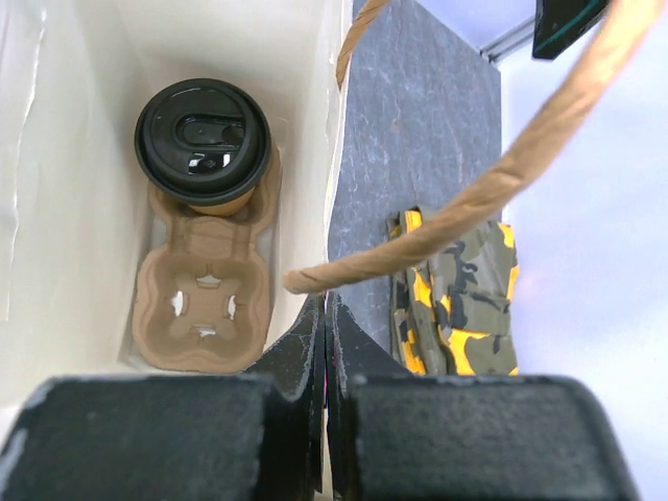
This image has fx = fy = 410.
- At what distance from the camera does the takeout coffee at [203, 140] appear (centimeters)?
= 26.7
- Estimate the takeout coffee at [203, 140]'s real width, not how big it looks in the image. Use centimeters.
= 8.6
